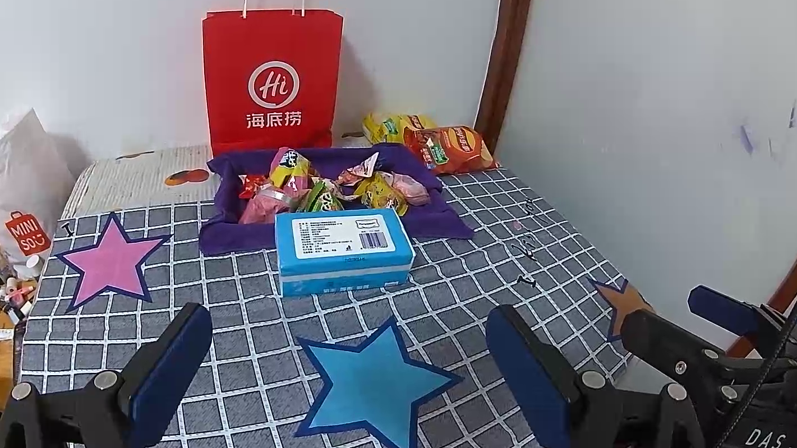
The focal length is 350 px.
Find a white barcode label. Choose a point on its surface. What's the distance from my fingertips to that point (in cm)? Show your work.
Where the fingertips would meet: at (348, 299), depth ≈ 13.1 cm
White barcode label: at (353, 234), depth ≈ 40.5 cm
Forward = object depth - fingertip depth = 40.5 - 13.1 = 27.4 cm
Right of the fingertips ≈ 0.6 cm
Down from the fingertips ≈ -0.5 cm
Distance = sqrt(forward^2 + right^2 + down^2) = sqrt(27.4^2 + 0.6^2 + (-0.5)^2) = 27.4 cm
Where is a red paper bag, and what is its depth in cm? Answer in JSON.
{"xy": [272, 64], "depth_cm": 50.9}
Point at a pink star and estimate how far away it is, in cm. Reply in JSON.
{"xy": [110, 264], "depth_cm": 38.3}
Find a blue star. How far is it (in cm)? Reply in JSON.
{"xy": [375, 388], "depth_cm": 30.5}
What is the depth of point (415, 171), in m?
0.598
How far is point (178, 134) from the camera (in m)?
0.634
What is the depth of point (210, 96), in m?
0.508
